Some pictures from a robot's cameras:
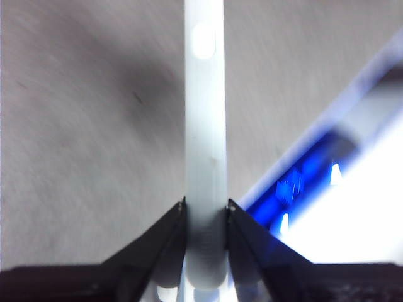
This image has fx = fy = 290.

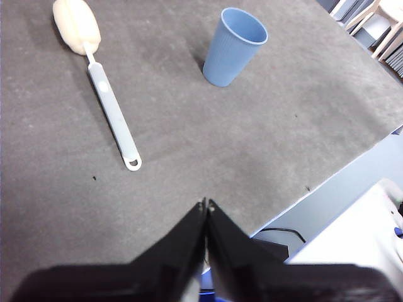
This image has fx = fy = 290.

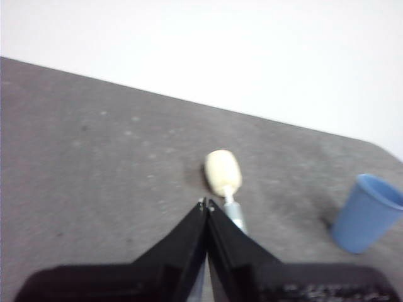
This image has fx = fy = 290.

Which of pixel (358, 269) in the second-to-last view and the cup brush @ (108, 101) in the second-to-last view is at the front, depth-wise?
Pixel (358, 269) in the second-to-last view

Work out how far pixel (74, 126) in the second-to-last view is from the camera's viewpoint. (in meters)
0.351 metres

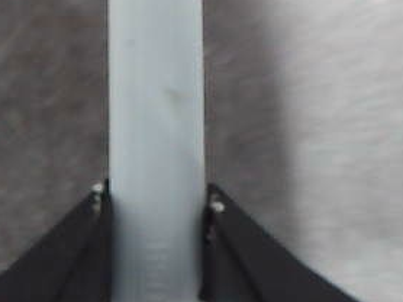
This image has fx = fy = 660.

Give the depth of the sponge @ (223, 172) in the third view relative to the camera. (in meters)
0.454 metres

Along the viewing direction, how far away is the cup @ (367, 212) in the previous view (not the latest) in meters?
0.419 metres

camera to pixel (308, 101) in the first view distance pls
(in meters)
0.297 metres

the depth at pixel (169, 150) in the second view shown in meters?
0.390 metres

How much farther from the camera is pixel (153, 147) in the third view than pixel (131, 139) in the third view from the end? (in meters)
0.173 metres

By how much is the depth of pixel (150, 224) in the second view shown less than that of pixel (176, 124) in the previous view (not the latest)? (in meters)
0.330 metres

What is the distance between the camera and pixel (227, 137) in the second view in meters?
0.449 metres

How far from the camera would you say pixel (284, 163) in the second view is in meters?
0.469 metres

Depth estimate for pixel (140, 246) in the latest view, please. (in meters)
0.119 metres

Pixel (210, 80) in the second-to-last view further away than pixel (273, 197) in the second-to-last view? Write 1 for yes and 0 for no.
1

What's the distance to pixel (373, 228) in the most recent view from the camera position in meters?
0.170 metres

